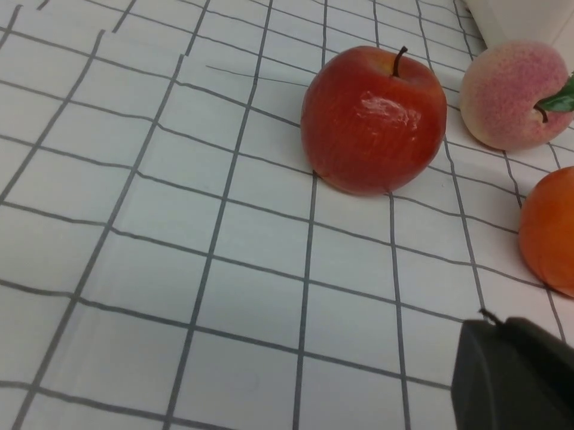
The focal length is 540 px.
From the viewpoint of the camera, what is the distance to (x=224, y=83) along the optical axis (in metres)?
0.364

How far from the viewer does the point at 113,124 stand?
11.68 inches

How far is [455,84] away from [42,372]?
0.396m

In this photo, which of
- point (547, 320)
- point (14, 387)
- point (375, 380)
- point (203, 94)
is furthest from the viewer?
point (203, 94)

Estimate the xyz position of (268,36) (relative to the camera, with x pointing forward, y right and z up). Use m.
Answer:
(0.433, -0.015, 0.143)

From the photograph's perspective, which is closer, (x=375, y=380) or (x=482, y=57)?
(x=375, y=380)

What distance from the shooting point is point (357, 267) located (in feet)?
0.927

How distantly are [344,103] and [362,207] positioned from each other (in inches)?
2.91

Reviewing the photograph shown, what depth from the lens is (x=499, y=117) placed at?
0.366m

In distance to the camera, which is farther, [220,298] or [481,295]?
[481,295]

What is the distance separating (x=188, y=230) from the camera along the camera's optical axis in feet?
0.856

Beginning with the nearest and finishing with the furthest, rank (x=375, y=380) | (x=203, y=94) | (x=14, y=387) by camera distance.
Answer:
(x=14, y=387)
(x=375, y=380)
(x=203, y=94)

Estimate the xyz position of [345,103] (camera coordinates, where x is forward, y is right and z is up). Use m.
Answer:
(0.263, 0.029, 0.054)

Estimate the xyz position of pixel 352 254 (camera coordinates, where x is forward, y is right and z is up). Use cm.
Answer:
(28.8, 3.5, -2.1)

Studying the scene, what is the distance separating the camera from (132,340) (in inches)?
8.31

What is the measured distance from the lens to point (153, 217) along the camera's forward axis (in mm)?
260

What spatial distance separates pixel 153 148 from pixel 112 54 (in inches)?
3.41

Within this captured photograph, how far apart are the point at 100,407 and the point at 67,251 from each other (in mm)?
72

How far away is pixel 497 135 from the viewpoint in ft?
1.228

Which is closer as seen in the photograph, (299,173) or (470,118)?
(299,173)

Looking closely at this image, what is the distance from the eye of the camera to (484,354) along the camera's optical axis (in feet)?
0.324

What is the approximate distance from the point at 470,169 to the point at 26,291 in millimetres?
291

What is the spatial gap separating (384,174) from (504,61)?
150 mm
